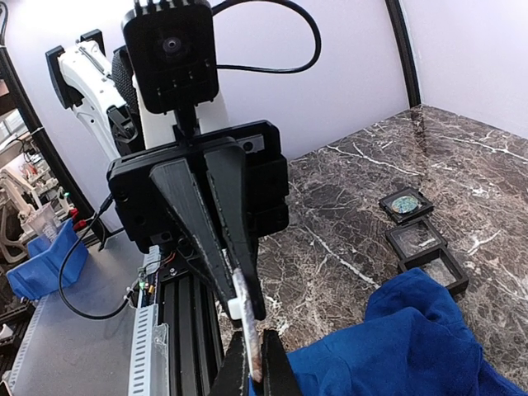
Input: How far forward along the gripper's axis does the blue cloth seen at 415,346 sit relative to the gripper's fingertips?
Output: About 6.7 cm.
Input: what correction lines the end effector up with the blue cloth? horizontal and vertical
Output: 14.6 cm to the right and 12.6 cm down to line up with the blue cloth.
Input: which way to nudge the arm for the small black tray seen at 457,278, left or right
Output: For the small black tray seen at 457,278, it's right.
Input: How deep is the small black tray seen at 457,278 relative to the fingertips, in the gripper's pointing direction?
Output: 14.1 cm forward.
